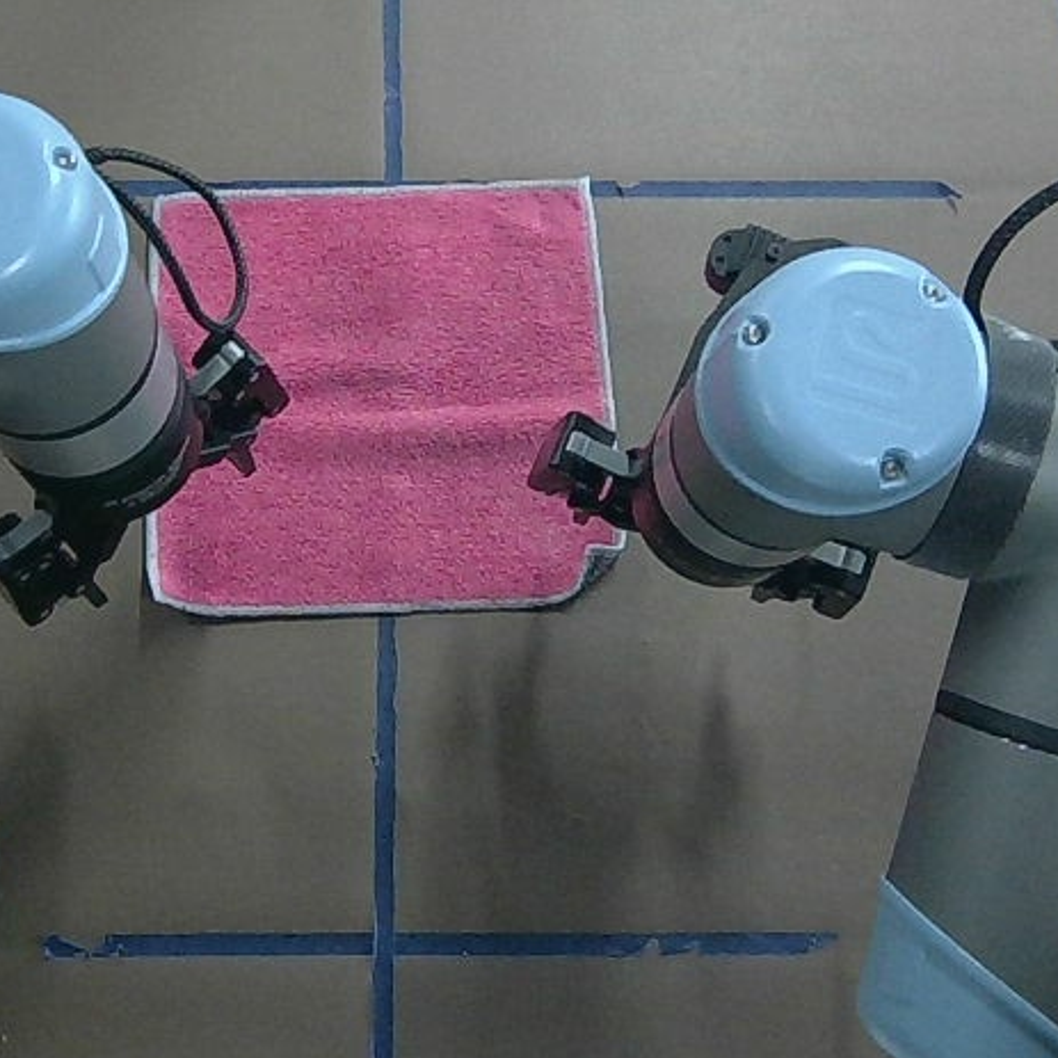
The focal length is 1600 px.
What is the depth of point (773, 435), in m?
0.455
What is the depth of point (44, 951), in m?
0.756
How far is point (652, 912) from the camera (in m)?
0.762
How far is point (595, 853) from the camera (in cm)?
76.9
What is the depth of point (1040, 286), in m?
0.880
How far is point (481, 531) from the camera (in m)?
0.824
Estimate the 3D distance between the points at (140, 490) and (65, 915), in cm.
26.2
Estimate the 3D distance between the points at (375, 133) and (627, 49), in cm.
15.6
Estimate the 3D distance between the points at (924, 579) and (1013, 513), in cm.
36.3
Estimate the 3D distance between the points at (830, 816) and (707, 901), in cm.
7.5
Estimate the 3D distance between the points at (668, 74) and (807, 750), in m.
0.389
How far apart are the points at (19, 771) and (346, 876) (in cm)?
16.9
